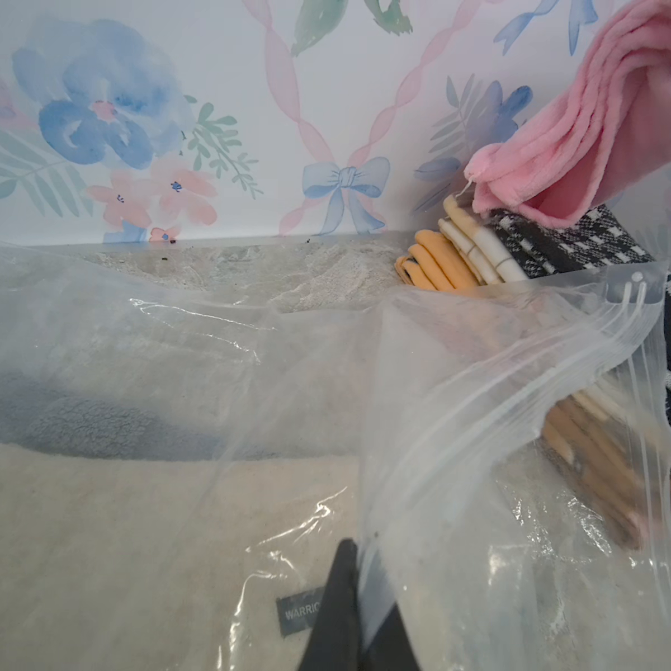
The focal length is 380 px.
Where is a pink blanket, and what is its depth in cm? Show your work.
Position in the image: (644, 99)
Opposite edges: (577, 75), (657, 167)
Apparent size = sqrt((657 - 577)**2 + (167 - 75)**2) = 122 px
True size ~ 12.1 cm
Distance from the camera = focal length * true size / apparent size = 380 * 12.1 / 122 = 37.7 cm
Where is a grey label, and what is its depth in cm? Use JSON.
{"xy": [297, 609], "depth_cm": 22.4}
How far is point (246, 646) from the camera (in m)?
0.210
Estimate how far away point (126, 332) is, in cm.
39.2
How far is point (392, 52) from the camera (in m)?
0.475
